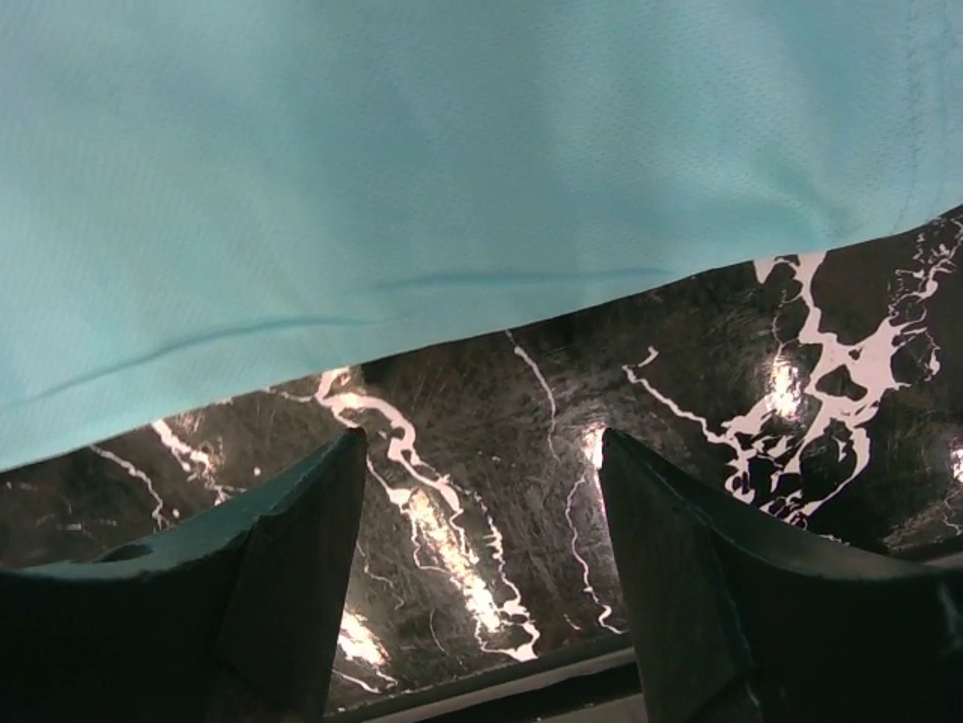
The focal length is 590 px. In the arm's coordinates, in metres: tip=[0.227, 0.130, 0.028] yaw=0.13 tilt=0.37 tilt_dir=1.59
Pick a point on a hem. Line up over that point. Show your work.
Hem: at (455, 314)
Going straight down, the gripper lands at: (478, 399)
Error right in the image ≈ -0.005 m
Error up in the image ≈ 0.028 m
Image right, in the arm's axes = (cos(yaw), sin(yaw)) = (cos(0.13), sin(0.13)) = (0.992, 0.130)
Image up, in the arm's axes = (-sin(yaw), cos(yaw)) = (-0.130, 0.992)
Move = error right × image right + error up × image up = -0.005 × (0.992, 0.130) + 0.028 × (-0.130, 0.992) = (-0.009, 0.027) m
New position = tip + move = (0.227, 0.130) + (-0.009, 0.027) = (0.218, 0.157) m
Length of the move = √((-0.009)² + 0.027²) = 0.028 m
Already lined up (within 0.02 m)? 0.028 ≥ 0.02, so no
